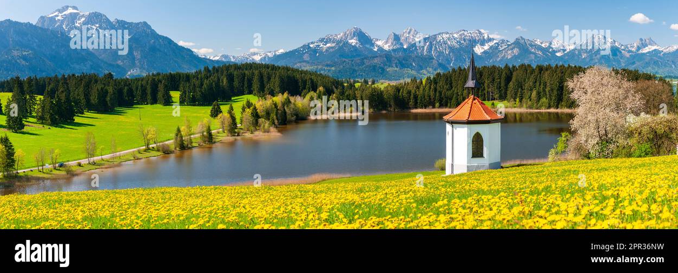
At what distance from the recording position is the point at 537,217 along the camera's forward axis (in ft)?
30.4

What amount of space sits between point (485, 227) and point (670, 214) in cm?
365

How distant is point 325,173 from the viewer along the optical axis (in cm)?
5854

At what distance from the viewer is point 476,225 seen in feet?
28.7

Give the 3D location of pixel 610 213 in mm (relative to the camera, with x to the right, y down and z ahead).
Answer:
(5724, 1625, 9052)

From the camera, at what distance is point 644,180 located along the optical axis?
1510cm

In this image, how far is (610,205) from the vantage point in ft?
32.0

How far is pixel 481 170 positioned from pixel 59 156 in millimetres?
75689

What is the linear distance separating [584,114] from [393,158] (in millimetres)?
27030

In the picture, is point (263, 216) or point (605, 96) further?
point (605, 96)

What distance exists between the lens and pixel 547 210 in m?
10.5

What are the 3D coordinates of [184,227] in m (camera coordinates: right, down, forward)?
(-4.22, 2.47, 11.72)

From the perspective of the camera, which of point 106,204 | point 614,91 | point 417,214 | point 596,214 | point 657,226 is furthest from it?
point 614,91

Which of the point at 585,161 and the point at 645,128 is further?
the point at 645,128

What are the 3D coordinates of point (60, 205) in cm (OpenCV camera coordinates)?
(-1596, 393, 2467)

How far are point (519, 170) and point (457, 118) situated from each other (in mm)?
6965

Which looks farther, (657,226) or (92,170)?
(92,170)

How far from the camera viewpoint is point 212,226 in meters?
11.4

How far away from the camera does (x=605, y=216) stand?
357 inches

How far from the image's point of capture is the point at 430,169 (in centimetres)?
5646

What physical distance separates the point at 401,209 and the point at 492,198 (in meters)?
2.93

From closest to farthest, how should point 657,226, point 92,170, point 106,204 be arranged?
point 657,226 → point 106,204 → point 92,170

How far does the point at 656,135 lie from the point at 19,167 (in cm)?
8737
